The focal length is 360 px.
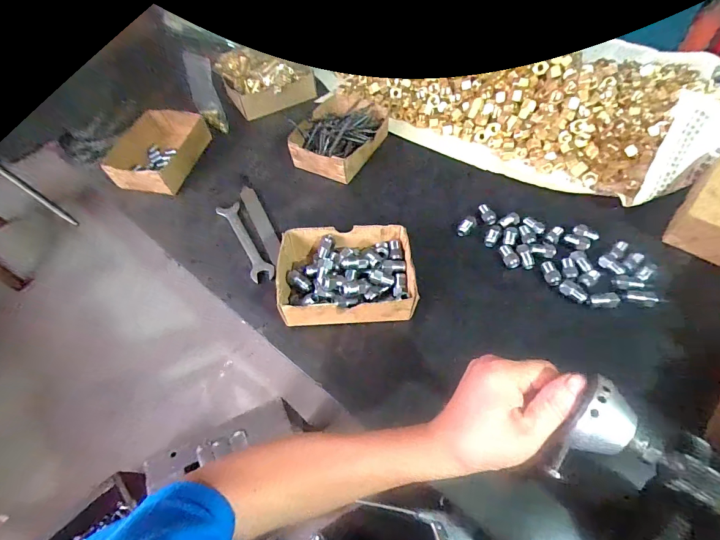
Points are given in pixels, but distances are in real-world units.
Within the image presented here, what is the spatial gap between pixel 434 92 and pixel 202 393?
1.012m

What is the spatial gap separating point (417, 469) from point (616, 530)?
0.235 metres

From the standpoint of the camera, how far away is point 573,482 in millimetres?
361

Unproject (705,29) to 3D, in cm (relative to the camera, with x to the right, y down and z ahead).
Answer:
(152.0, -106.2, 158.3)

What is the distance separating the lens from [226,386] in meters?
1.094

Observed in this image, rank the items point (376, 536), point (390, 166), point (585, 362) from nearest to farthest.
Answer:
point (585, 362) < point (376, 536) < point (390, 166)

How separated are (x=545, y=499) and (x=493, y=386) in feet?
0.648

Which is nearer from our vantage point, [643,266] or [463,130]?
[643,266]

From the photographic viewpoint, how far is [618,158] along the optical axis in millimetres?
589

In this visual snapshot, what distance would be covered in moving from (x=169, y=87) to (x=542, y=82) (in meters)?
0.690

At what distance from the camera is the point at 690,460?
0.225 m

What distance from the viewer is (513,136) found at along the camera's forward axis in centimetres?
63.4

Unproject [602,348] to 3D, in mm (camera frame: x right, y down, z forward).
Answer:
(291, 95, 432)

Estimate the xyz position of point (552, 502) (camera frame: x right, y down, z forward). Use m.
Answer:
(0.191, 0.231, 0.356)

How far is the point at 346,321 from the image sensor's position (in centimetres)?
44.6

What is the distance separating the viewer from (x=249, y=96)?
0.741 meters

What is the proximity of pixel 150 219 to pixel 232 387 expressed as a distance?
26.08 inches

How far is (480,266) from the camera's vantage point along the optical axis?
1.697 feet

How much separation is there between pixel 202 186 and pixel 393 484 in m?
0.585

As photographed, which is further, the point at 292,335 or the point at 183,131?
the point at 183,131

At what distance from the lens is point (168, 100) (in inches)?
27.33

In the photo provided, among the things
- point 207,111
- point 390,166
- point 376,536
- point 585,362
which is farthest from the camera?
point 207,111
